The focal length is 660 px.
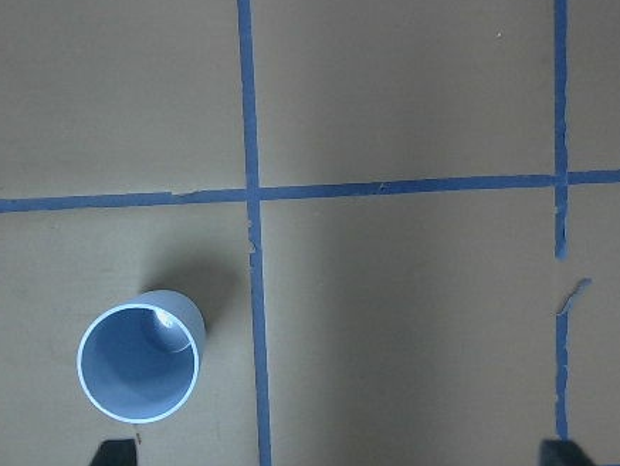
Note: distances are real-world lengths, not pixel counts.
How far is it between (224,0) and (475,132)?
0.712ft

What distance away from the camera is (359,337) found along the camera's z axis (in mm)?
527

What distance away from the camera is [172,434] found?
533 millimetres

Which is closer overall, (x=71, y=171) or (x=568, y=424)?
(x=71, y=171)

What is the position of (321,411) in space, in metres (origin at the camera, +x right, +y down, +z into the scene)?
(0.009, 0.143, 0.533)

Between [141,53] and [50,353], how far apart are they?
248mm

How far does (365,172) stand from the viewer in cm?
51.2

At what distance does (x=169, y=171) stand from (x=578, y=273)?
32.9 cm

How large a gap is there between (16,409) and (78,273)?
0.408 ft

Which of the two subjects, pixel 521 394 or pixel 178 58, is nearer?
pixel 178 58

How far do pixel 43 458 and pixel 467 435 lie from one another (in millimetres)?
344

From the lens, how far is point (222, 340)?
1.722 ft

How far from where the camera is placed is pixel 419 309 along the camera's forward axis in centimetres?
52.5

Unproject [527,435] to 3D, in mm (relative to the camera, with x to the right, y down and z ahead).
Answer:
(174, 162, 539)

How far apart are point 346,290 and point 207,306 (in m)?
0.111

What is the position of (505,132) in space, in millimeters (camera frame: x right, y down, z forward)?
(150, -77, 512)

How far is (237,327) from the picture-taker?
1.719ft

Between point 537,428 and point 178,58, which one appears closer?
point 178,58

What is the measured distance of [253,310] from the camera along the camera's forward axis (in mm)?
523

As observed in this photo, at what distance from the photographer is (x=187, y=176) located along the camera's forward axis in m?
0.509

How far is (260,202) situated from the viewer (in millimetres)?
513
